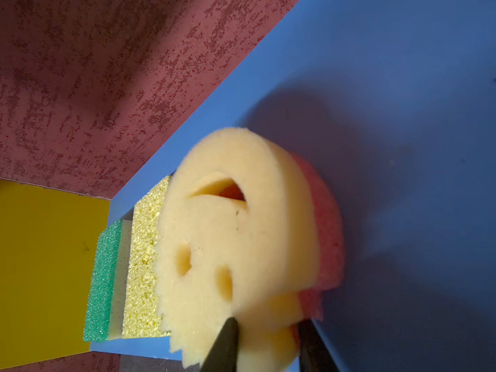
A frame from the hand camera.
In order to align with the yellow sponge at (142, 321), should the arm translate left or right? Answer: left
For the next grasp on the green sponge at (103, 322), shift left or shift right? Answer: left
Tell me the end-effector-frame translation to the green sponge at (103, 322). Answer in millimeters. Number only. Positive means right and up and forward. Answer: -157, -116, 92
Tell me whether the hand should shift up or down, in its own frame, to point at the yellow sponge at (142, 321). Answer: down
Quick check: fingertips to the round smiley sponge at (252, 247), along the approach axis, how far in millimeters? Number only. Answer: 6
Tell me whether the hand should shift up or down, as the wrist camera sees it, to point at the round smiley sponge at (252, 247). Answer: up
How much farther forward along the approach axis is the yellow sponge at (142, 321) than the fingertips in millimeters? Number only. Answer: 62
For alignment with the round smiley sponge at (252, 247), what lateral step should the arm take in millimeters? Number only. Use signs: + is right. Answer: -3
